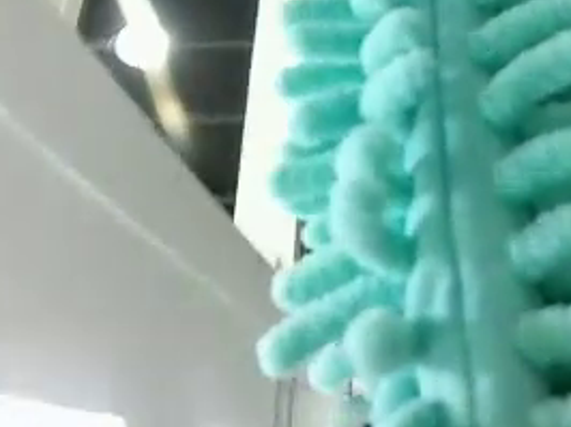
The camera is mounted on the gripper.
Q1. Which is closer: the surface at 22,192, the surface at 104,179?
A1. It's the surface at 22,192.

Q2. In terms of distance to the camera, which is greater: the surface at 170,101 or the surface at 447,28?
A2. The surface at 170,101 is deeper.

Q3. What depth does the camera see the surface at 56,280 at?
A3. The camera is 3.1 m from the surface at 56,280.

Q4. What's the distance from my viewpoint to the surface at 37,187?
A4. Approximately 3.0 m.

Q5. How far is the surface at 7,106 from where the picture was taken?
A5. Looks like 2.7 m.

